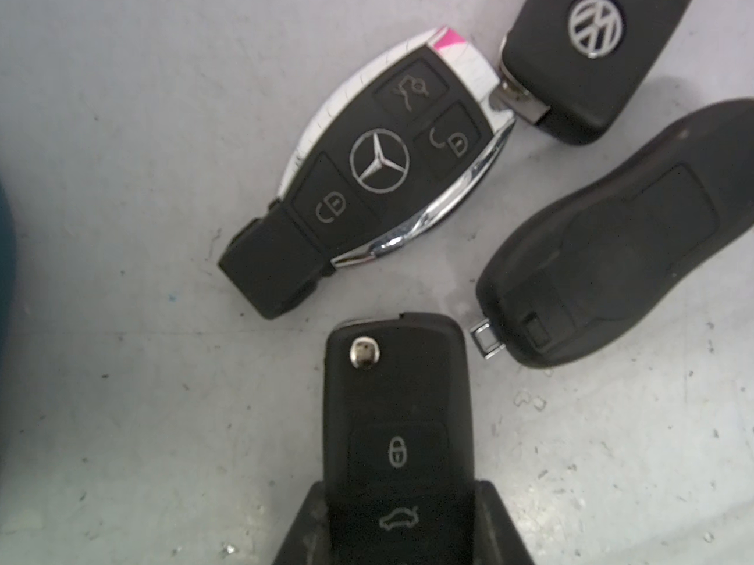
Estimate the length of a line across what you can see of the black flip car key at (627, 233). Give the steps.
Actual size ~ 2.7 cm
Edges: (594, 183), (666, 292)
Size in the image = sqrt((666 - 594)**2 + (292 - 183)**2) = 131 px
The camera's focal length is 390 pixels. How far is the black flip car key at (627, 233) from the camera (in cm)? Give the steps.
Distance = focal length * actual size / size in the image = 390 * 2.7 / 131 = 8.0 cm
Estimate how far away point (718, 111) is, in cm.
8.6
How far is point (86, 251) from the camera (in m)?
0.09
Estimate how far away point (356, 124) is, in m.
0.08
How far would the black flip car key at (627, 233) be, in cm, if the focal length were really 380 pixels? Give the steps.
Distance = focal length * actual size / size in the image = 380 * 2.7 / 131 = 7.8 cm
